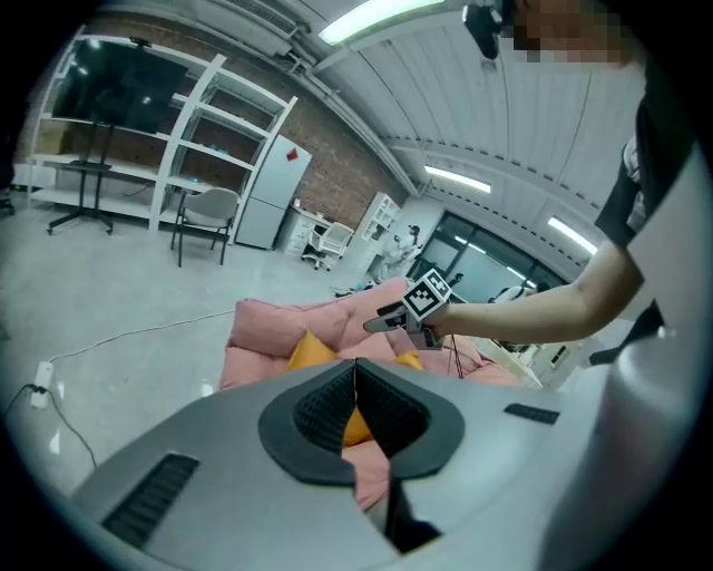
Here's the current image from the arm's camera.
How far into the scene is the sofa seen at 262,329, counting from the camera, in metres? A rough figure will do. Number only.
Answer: 0.5
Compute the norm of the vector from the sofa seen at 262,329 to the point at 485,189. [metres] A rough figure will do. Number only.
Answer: 3.2
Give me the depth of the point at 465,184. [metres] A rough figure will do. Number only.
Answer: 2.9
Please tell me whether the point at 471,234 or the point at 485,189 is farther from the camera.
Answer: point at 471,234
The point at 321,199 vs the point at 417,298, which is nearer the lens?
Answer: point at 417,298
